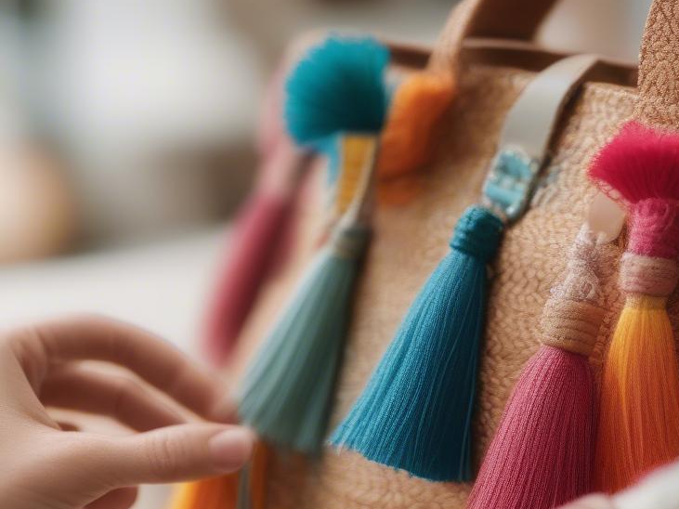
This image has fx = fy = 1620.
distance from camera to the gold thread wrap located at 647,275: 0.52 m
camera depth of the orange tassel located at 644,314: 0.52 m
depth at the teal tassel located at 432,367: 0.56 m
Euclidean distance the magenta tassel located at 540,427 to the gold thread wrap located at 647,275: 0.06 m
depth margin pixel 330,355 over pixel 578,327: 0.09 m
